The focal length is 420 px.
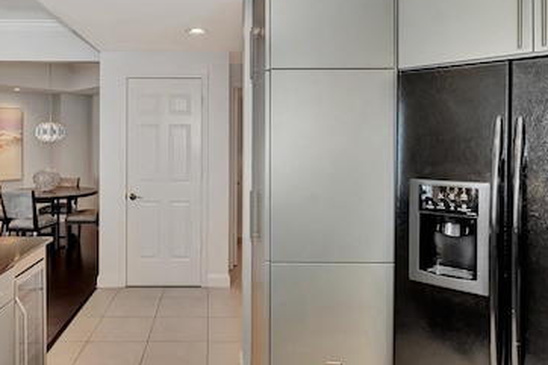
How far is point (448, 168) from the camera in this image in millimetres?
1779

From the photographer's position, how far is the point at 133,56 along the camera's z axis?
13.5ft

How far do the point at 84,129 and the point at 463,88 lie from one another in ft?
25.5

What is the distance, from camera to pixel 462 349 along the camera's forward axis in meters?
1.82

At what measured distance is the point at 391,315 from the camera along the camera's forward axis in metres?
2.02

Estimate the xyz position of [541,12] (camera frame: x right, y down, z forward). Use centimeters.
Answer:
(90, -59, 156)

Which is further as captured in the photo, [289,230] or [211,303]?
[211,303]

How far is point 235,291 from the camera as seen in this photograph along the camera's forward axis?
439 cm

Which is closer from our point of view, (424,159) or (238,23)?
(424,159)

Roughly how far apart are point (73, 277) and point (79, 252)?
1186mm

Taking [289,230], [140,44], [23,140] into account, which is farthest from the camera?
[23,140]

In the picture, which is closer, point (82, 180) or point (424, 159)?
point (424, 159)

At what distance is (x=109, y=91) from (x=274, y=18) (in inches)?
113

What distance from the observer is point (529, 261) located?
1647 mm

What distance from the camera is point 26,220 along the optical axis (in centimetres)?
501

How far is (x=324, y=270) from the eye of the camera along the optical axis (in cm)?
195

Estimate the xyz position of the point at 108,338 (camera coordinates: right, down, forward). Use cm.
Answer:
(-129, 119, 321)

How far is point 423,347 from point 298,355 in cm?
51

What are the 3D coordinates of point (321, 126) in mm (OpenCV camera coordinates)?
(195, -254, 1893)

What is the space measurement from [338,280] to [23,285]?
1597 millimetres

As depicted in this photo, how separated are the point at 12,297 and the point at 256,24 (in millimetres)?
1870

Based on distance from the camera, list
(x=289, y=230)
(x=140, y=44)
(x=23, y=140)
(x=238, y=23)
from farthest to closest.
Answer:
(x=23, y=140), (x=140, y=44), (x=238, y=23), (x=289, y=230)

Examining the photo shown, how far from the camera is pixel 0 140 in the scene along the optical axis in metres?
6.66
